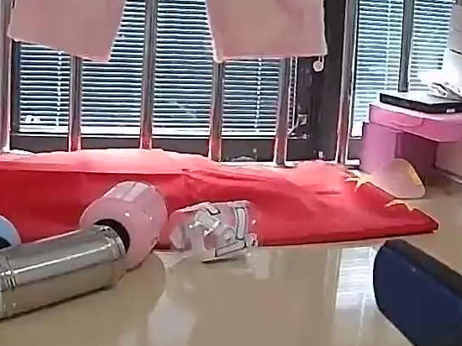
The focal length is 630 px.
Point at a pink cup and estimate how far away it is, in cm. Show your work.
Position in the image: (133, 211)
Endpoints: (104, 195), (156, 241)
Apparent span = sqrt((156 - 104)^2 + (241 - 195)^2) = 69 px
True span: about 7.9 cm
Depth = focal length * true span / apparent span = 630 * 7.9 / 69 = 72.1 cm
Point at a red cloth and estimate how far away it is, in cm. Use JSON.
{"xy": [306, 203], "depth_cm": 93.3}
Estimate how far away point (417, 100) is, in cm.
112.6
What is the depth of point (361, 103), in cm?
132.2
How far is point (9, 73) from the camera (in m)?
1.13
